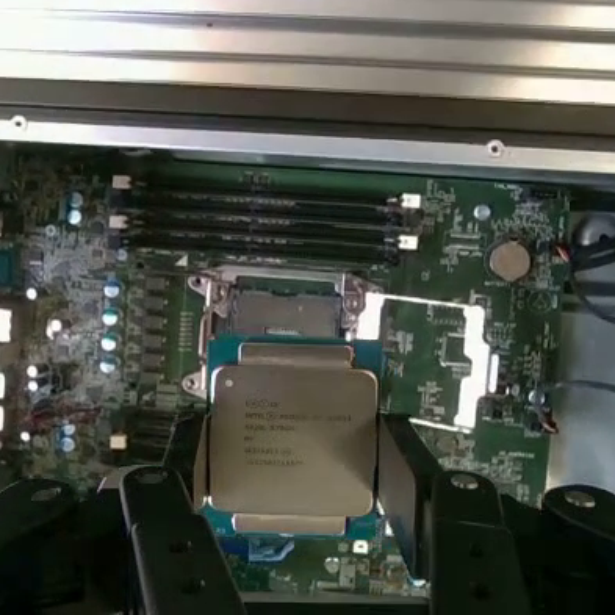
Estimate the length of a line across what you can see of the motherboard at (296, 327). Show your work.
Real size ≈ 28.3 cm
Edge pixels: (25, 319), (557, 335)
Apparent size = sqrt((557 - 25)^2 + (335 - 319)^2) = 532 px
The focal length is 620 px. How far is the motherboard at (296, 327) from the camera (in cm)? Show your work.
Depth = focal length * real size / apparent size = 620 * 28.3 / 532 = 33.0 cm
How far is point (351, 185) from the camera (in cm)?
32.5
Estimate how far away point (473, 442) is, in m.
0.326
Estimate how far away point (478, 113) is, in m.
0.173
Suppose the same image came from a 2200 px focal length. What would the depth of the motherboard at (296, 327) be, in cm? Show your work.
Depth = focal length * real size / apparent size = 2200 * 28.3 / 532 = 117.0 cm
